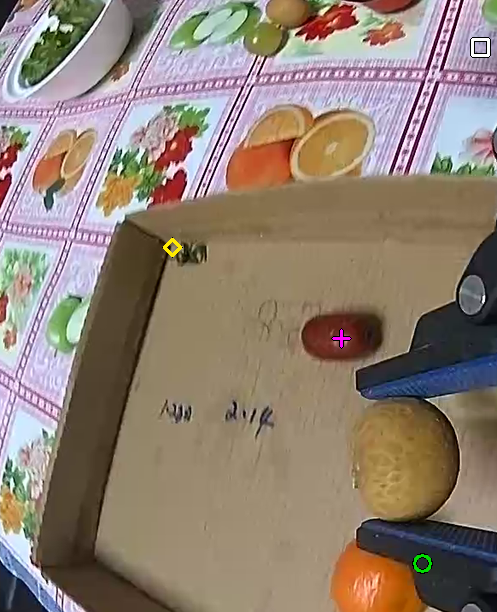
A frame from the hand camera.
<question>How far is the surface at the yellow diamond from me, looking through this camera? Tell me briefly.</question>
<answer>30.9 cm.</answer>
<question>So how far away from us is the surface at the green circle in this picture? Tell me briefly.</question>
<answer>Approximately 8.7 cm.</answer>
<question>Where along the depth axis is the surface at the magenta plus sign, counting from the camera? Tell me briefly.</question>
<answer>Maybe 20.0 cm.</answer>
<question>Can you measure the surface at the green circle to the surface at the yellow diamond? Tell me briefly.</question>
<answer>~24.9 cm</answer>
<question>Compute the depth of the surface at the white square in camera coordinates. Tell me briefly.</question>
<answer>Its depth is about 22.8 cm.</answer>
